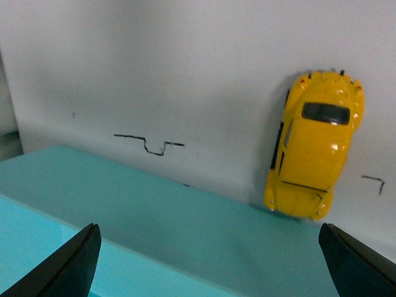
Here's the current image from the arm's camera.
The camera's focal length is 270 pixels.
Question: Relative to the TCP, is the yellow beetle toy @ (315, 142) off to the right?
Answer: Yes.

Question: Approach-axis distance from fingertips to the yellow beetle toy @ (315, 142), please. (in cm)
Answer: 7.6

